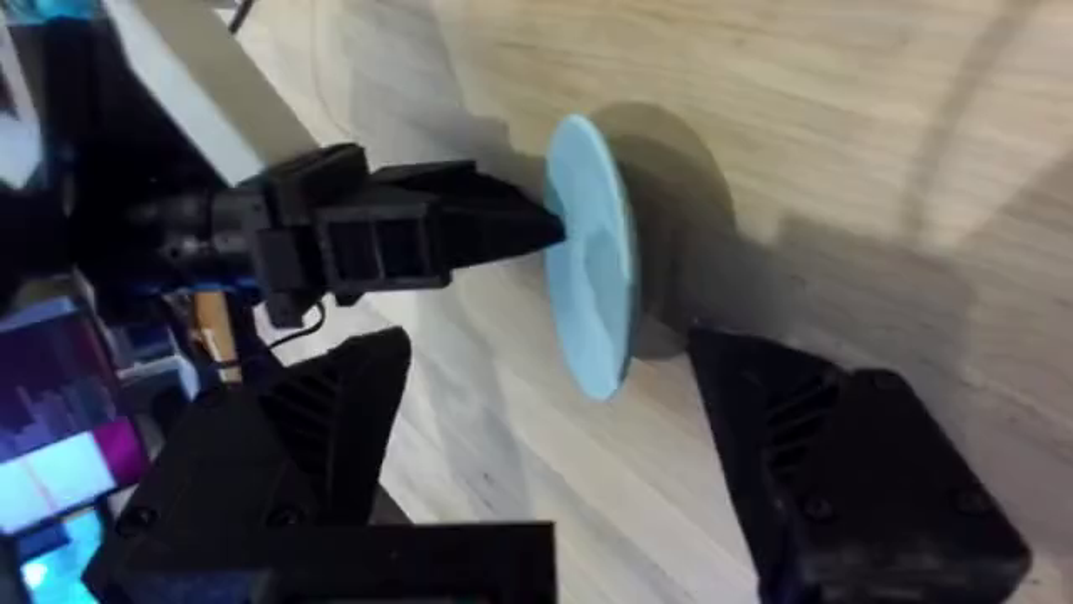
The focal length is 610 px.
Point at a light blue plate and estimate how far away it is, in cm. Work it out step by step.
Position in the image: (594, 282)
Opposite edges: (589, 121), (595, 397)
Size in the image = √((595 - 589)² + (397 - 121)²) = 276 px
Real size ≈ 10.9 cm
Distance from the camera = focal length × real size / size in the image = 610 × 10.9 / 276 = 24.1 cm
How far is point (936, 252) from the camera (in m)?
0.18
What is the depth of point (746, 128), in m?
0.21
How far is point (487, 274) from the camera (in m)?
0.36
